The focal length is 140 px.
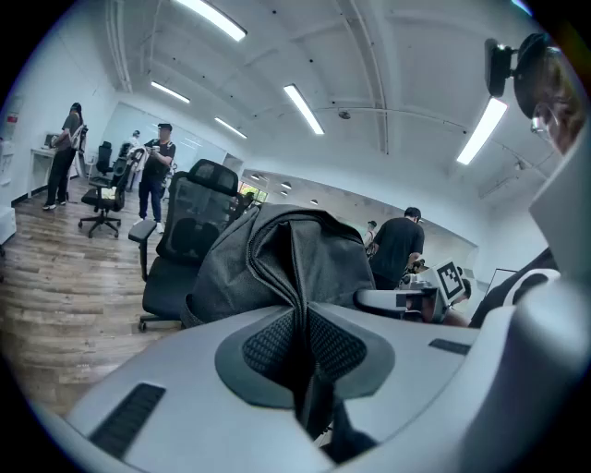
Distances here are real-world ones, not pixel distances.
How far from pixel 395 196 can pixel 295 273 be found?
359.8 cm

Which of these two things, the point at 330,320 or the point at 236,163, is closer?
the point at 330,320

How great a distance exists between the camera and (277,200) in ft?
19.533

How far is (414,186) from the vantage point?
8.241 feet

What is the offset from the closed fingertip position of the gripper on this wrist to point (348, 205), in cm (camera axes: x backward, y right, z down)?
(-463.0, 181.3, -112.4)

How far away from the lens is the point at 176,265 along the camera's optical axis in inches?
29.65

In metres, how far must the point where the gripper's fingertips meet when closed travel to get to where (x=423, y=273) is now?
0.254

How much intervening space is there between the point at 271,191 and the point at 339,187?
338.6 cm

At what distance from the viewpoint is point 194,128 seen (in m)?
3.469

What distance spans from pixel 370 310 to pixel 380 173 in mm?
3652

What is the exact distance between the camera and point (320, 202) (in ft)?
17.137

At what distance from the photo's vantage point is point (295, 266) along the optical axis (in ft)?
0.347

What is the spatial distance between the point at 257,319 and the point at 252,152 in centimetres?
613.1

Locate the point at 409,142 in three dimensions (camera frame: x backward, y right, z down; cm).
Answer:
(-210.4, 232.3, -192.8)

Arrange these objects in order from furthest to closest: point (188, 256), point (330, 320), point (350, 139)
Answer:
1. point (350, 139)
2. point (188, 256)
3. point (330, 320)

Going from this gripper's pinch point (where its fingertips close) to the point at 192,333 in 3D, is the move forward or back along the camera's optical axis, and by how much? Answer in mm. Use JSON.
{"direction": "back", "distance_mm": 56}

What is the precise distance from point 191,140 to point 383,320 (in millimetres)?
6170

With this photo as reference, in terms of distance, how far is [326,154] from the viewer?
11.401 ft

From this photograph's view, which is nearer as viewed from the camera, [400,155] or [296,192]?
[400,155]

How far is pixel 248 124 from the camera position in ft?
13.473

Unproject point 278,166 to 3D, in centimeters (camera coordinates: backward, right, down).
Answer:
(-437.2, -63.4, -230.9)

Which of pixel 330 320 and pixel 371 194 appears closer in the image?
pixel 330 320

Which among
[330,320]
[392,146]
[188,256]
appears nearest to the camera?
[330,320]

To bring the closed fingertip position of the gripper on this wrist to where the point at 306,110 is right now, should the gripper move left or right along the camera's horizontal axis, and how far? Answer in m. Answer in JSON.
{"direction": "right", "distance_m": 0.144}

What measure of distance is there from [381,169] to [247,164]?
15.479ft

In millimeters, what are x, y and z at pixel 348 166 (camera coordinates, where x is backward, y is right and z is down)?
(-3238, 1307, -1761)

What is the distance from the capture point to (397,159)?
262.0 cm
